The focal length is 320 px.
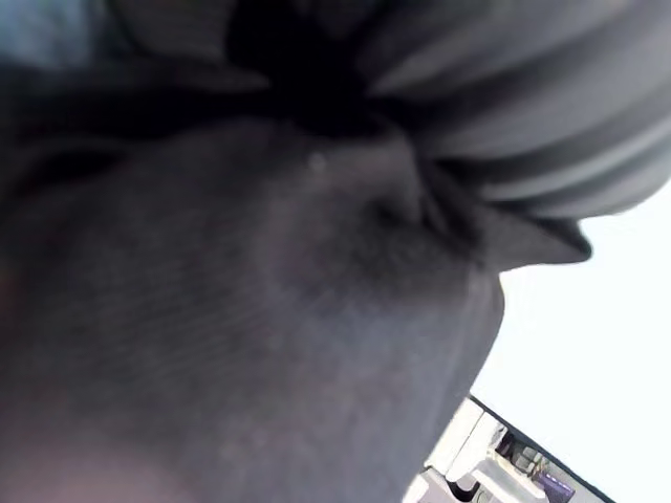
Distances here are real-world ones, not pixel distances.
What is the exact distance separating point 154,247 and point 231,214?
0.041 feet

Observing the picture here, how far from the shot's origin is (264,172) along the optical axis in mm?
55

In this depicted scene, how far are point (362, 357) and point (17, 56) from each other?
0.08 meters

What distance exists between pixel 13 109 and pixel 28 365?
44 mm

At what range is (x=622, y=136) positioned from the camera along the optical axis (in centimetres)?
5.4

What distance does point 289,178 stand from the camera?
5.6 centimetres

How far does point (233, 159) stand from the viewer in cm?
5.5

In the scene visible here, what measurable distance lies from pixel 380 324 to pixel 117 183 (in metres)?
0.05

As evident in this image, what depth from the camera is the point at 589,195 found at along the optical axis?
0.201ft

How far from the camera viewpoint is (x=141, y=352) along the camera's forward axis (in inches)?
1.80

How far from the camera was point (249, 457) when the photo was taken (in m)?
0.05

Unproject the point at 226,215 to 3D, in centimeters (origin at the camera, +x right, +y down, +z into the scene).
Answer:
(-1.9, -0.8, 5.2)

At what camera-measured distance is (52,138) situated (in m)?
0.05

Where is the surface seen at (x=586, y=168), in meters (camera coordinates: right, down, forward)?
(0.044, -0.017, 0.057)

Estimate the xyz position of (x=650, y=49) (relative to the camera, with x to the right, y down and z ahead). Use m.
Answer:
(0.044, -0.031, 0.045)

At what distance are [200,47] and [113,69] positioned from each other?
0.02 m

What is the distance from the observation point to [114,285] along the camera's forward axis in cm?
4.7
